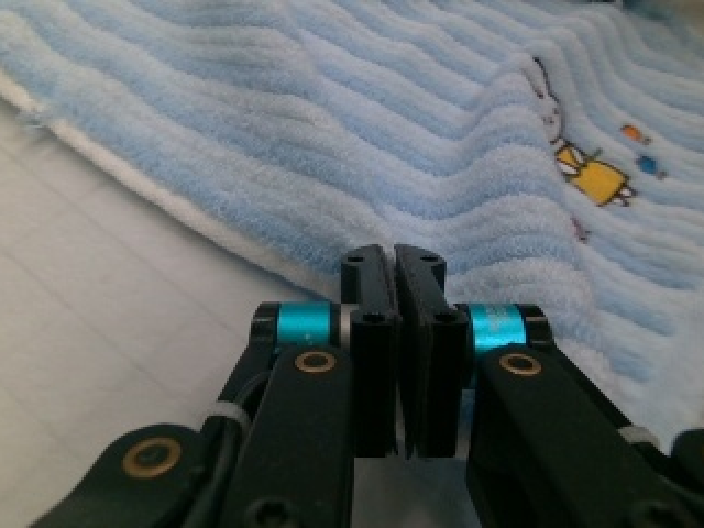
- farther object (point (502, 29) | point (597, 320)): Point (502, 29).
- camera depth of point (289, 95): 5.3 in.
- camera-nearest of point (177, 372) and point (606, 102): Point (177, 372).
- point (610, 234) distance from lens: 5.8 in.
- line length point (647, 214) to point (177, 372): 6.0 in.
